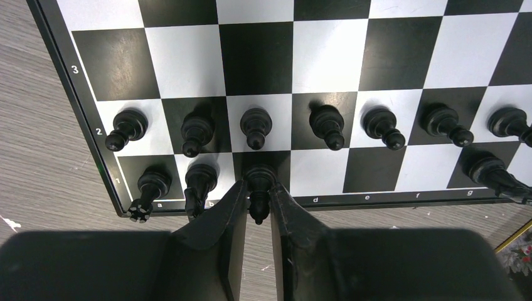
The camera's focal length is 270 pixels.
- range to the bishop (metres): 0.145
